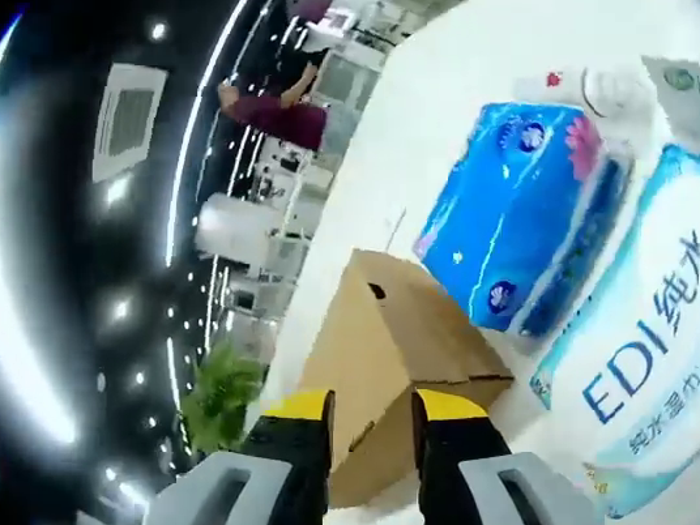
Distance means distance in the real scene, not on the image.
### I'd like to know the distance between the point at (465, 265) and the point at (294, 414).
~5 inches

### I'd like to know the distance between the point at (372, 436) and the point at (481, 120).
~9 inches

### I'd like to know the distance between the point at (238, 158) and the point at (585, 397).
~211 inches

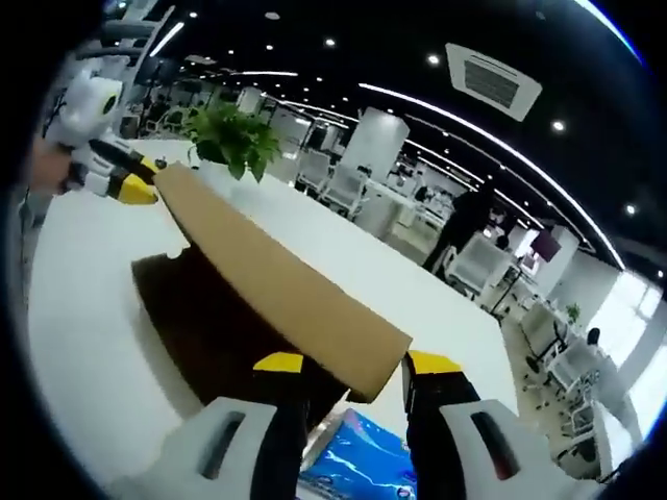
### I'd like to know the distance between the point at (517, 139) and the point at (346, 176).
~113 inches

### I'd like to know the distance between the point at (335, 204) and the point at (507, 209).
~99 inches

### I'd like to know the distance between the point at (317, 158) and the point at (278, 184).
~85 inches

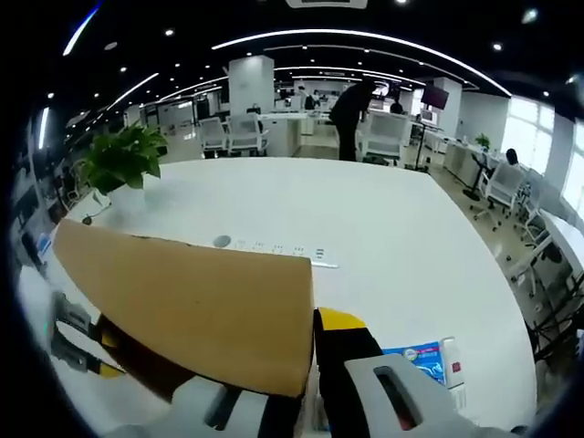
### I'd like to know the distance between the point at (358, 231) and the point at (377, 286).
~6 inches

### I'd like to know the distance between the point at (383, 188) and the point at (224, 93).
~234 inches

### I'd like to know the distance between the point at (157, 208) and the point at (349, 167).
~30 inches

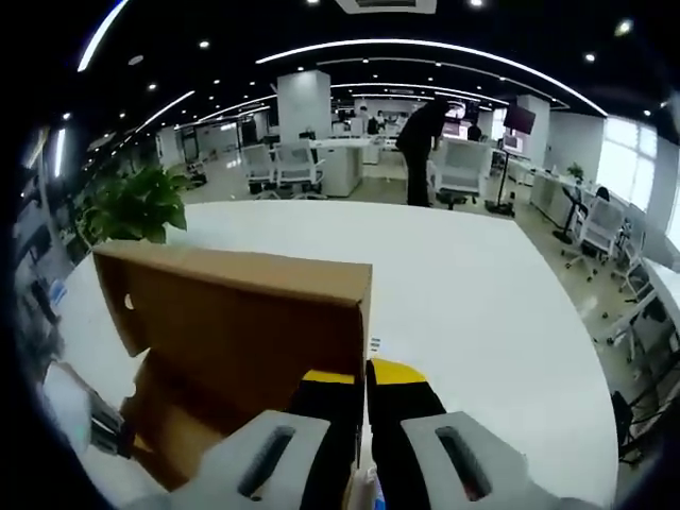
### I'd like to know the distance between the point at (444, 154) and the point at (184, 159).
~260 inches

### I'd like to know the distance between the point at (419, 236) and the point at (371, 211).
~8 inches

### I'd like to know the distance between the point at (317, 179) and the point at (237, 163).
~139 inches

